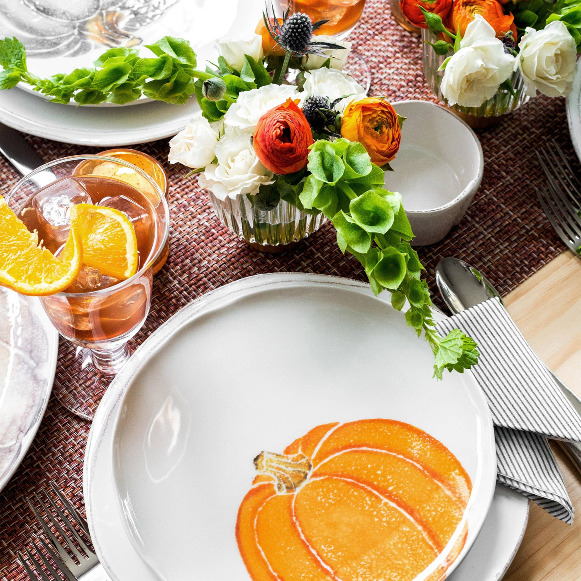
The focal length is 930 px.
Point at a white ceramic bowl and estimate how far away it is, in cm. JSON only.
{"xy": [435, 169], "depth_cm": 65.5}
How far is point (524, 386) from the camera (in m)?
0.569
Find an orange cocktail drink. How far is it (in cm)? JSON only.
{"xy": [93, 288], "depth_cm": 55.5}
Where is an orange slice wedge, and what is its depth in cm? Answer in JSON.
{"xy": [106, 240], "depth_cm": 55.2}
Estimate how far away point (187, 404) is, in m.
0.567
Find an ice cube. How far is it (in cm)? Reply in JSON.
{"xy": [58, 209], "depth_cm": 57.9}
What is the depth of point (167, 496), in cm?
54.5
